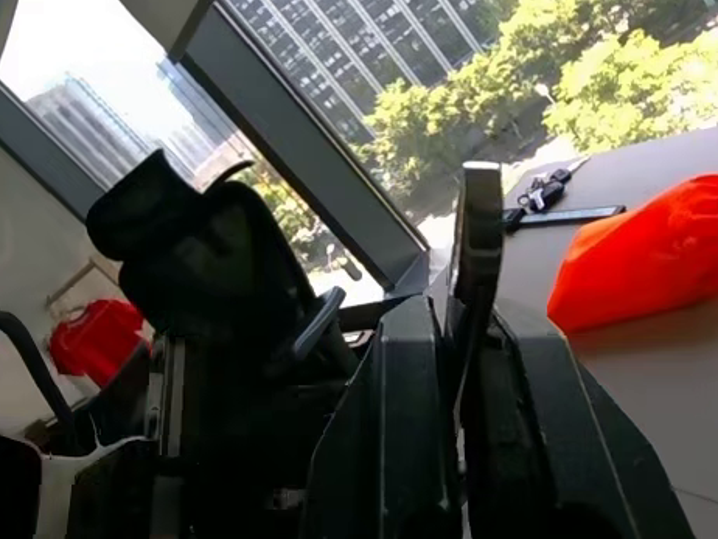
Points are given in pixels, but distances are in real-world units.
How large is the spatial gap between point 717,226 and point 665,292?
2.35 inches

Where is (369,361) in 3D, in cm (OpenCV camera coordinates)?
(0.1, 1.1, 7.7)

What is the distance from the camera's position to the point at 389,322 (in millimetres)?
84

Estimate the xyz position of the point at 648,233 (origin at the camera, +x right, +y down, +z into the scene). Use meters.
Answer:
(0.220, -0.027, 0.459)

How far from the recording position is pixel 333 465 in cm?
6.4

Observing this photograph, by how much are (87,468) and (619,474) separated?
0.146 m

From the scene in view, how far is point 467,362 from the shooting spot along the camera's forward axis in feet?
0.248

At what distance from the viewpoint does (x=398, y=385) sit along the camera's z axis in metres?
0.071

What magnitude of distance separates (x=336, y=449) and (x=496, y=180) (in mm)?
34

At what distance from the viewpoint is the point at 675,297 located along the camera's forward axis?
444mm

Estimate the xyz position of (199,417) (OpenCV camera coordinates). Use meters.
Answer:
(-0.046, 0.043, 0.183)

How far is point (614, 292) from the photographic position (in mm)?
476

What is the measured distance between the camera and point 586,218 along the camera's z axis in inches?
26.21

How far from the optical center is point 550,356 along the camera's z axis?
0.074m

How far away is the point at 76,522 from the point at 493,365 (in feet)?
0.434

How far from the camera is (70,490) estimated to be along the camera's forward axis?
16.4cm
